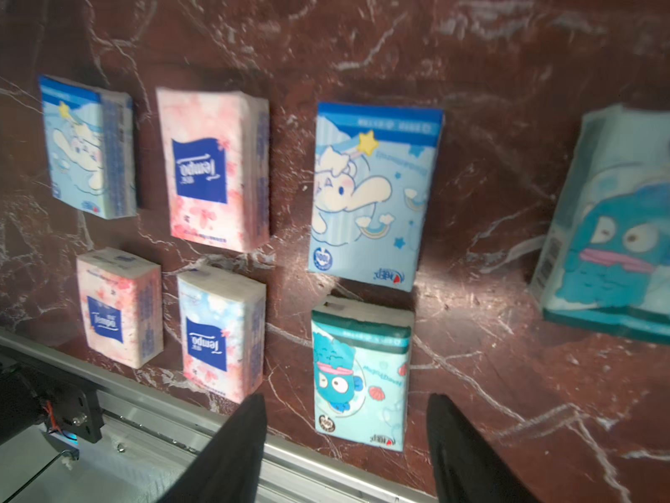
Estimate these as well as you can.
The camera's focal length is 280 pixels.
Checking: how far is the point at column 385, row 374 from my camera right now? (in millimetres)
approximately 144 millimetres
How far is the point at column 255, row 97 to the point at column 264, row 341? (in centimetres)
approximately 14.7 centimetres
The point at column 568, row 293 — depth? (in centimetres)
approximately 10.4 centimetres
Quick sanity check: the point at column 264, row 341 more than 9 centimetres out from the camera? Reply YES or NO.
YES
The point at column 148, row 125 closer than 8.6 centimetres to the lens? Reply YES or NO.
NO
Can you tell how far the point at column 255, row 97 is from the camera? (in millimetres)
approximately 143 millimetres
